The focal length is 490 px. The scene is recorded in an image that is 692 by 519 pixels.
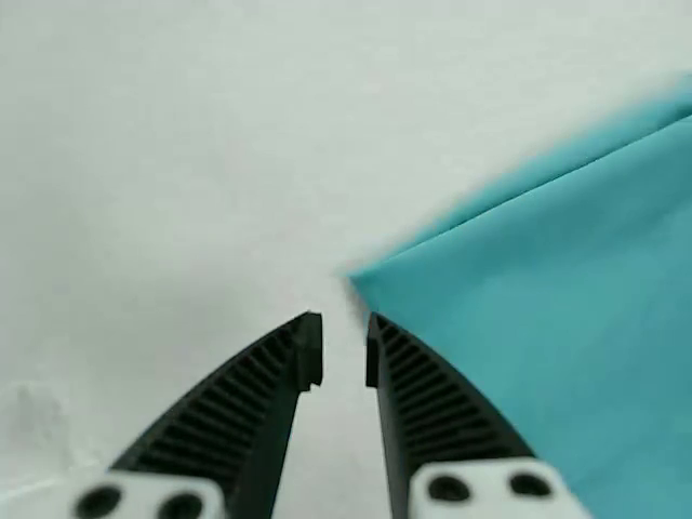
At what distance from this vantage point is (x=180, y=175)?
0.749 ft

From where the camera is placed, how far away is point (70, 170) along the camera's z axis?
0.24m

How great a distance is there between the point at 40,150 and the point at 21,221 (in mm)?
36

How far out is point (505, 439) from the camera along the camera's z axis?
85mm

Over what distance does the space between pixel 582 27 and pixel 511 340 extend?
13.3cm

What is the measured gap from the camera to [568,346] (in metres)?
0.20

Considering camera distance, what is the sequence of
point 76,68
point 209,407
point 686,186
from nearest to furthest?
point 209,407 → point 686,186 → point 76,68

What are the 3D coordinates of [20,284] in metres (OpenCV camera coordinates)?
(-0.160, 0.012, 0.240)

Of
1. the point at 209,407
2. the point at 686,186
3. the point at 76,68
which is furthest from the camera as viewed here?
the point at 76,68

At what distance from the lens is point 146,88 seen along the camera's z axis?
0.756 ft

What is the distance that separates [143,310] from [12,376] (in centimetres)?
7.7

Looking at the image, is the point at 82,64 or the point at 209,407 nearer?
the point at 209,407

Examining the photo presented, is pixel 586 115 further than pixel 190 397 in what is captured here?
Yes

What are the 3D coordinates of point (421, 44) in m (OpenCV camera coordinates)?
(0.033, -0.094, 0.212)

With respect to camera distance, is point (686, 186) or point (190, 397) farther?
point (686, 186)

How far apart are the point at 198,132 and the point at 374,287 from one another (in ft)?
0.36

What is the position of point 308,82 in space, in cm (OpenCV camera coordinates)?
(-1.7, -8.0, 21.9)

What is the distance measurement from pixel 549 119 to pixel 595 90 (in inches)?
0.83

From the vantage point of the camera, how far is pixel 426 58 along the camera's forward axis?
0.21 metres

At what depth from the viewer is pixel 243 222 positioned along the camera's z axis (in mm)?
224

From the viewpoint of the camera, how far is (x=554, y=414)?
0.20 m

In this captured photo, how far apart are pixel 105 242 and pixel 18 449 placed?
109 mm

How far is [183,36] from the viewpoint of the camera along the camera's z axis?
22.8 cm
